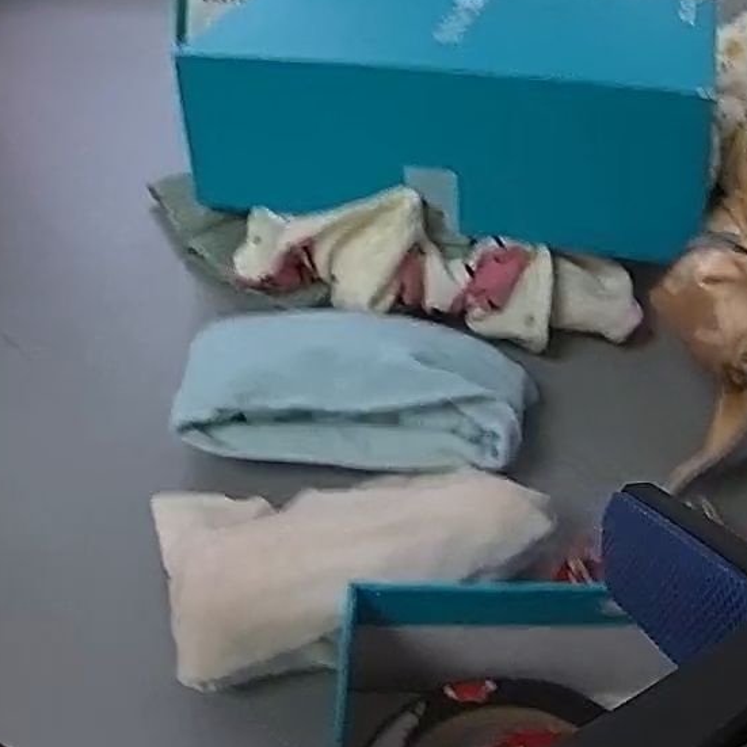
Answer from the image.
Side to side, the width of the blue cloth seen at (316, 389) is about 42 mm.
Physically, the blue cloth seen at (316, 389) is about 92 mm in length.
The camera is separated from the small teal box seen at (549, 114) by 273 mm.
